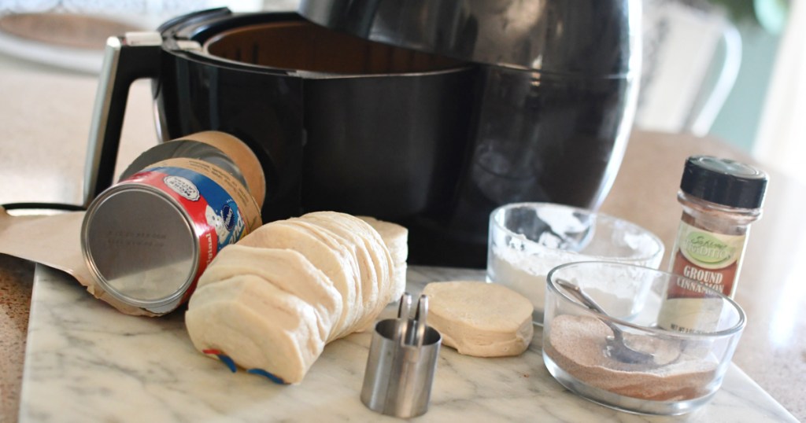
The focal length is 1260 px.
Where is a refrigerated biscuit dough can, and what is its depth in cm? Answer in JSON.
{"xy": [171, 219], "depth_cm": 71.4}
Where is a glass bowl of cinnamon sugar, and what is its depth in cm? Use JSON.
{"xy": [637, 336], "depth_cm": 70.4}
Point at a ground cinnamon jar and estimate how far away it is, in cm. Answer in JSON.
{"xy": [711, 234], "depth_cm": 76.9}
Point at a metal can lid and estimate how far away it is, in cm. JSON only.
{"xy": [141, 248], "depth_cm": 72.3}
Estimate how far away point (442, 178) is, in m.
0.86
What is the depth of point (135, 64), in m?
0.82
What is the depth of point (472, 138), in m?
0.85
